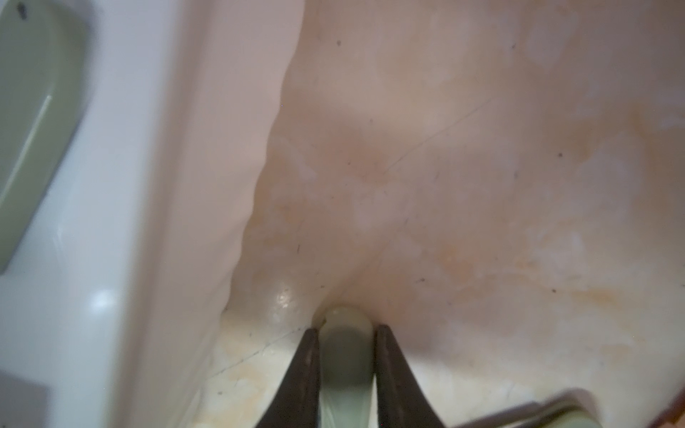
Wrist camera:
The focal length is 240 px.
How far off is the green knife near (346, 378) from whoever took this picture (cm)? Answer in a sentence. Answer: The green knife near (346, 378) is at a depth of 8.1 centimetres.
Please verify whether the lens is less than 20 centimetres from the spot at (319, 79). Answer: yes
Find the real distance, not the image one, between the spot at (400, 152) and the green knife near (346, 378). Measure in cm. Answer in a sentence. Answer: The 3D distance between the spot at (400, 152) and the green knife near (346, 378) comes to 7.4 centimetres.
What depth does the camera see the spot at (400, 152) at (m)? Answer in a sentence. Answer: The range from the camera to the spot at (400, 152) is 0.083 metres.
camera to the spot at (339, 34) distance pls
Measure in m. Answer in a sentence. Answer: The estimated depth of the spot at (339, 34) from the camera is 0.077 metres.
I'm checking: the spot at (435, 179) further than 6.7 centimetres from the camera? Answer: yes
